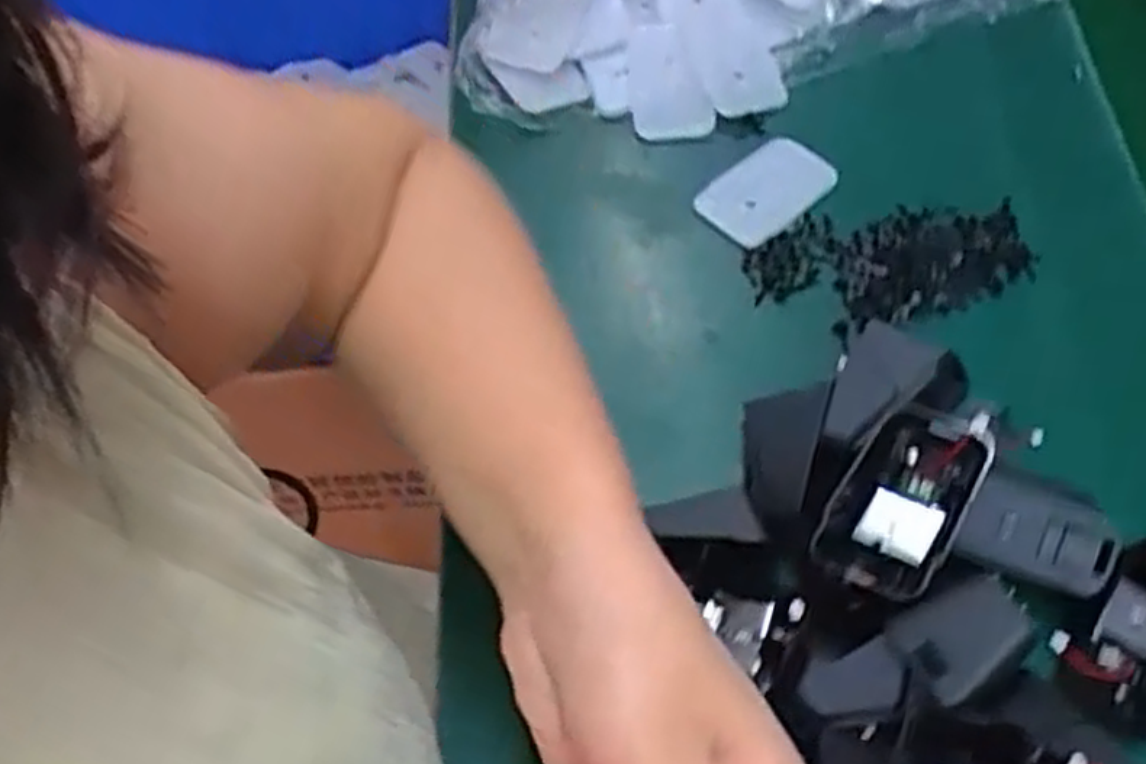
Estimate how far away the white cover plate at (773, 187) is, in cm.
54.2
